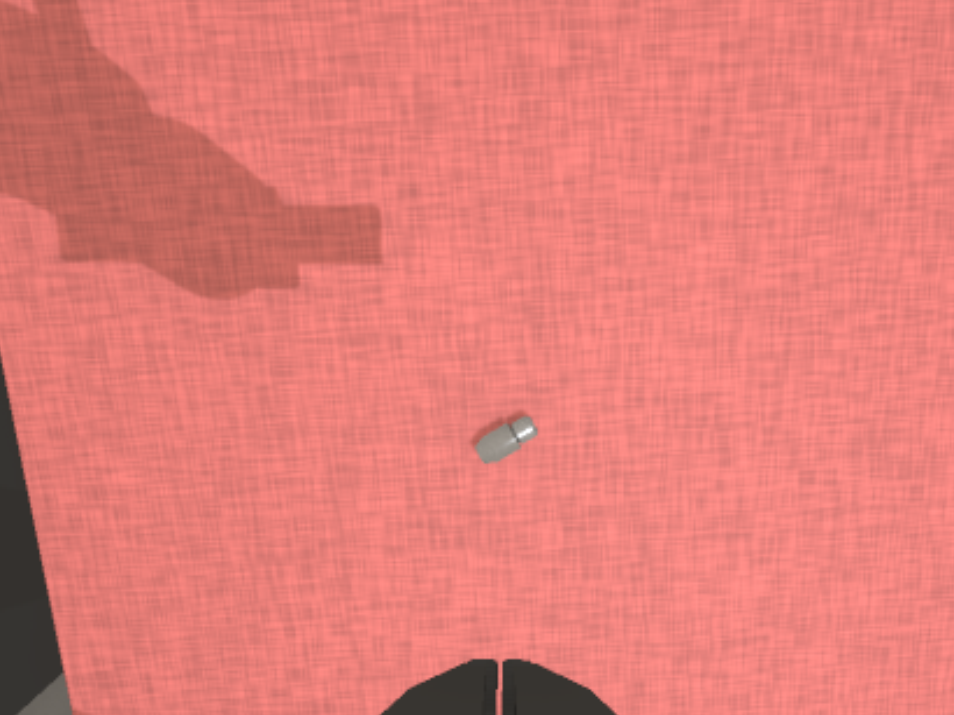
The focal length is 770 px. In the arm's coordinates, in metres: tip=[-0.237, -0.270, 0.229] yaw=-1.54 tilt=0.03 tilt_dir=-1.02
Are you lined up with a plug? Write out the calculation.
Plug: pixel (506, 441)
Going straight down, the gripper lands at: (489, 438)
Offset right in the picture: about 0.010 m
Offset up in the picture: about -0.001 m
Picture right, in the arm's axes = (cos(yaw), sin(yaw)) = (cos(-1.54), sin(-1.54)) = (0.031, -1.000)
Picture up, in the arm's axes = (-sin(yaw), cos(yaw)) = (1.000, 0.031)
Move = offset right * picture right + offset up * picture up = 0.010 * (0.031, -1.000) + (-0.001) * (1.000, 0.031) = (-0.001, -0.010) m
Target = tip + move = (-0.237, -0.270) + (-0.001, -0.010) = (-0.238, -0.280) m
Length of the move = sqrt((-0.001)^2 + (-0.010)^2) = 0.010 m
Lined up (within 0.02 m)? 0.010 < 0.02, so yes
